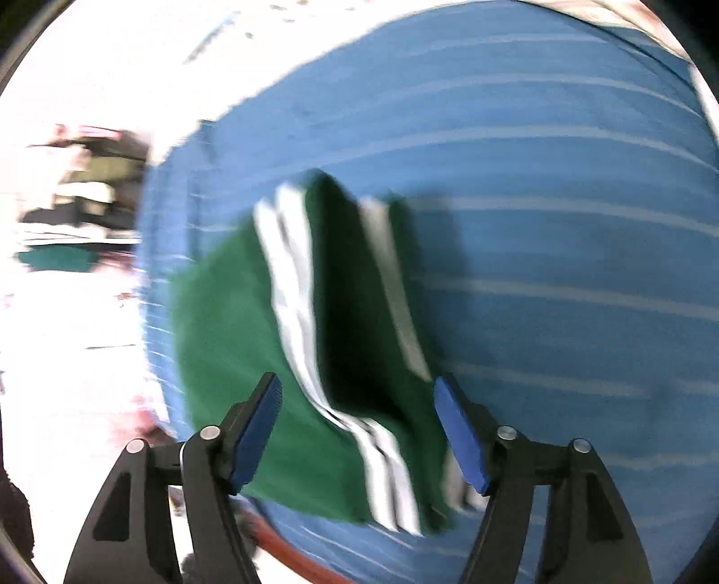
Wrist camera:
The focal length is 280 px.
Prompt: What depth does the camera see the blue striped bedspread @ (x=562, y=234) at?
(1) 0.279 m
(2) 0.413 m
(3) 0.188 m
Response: 3

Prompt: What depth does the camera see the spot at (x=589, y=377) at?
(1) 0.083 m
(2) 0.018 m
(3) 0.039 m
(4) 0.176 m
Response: 4

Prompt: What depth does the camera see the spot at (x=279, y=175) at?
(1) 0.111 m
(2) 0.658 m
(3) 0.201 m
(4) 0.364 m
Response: 4

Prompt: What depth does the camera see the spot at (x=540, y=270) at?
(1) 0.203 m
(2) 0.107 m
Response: 1

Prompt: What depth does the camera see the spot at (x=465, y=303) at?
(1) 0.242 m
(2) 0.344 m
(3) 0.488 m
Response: 1

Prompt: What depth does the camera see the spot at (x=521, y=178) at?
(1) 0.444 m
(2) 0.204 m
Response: 2

